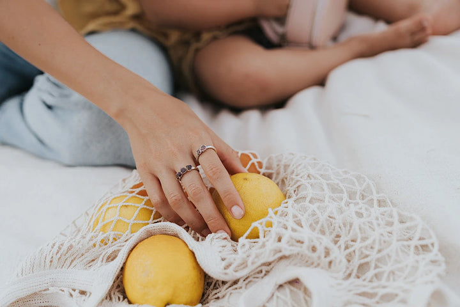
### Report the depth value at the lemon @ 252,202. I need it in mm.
About 454 mm.

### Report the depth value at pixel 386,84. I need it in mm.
About 607 mm.

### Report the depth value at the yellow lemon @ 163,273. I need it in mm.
About 404 mm.

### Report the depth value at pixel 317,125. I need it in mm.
About 585 mm.

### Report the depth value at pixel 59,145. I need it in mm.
About 584 mm.

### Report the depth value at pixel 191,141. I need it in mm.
About 476 mm.

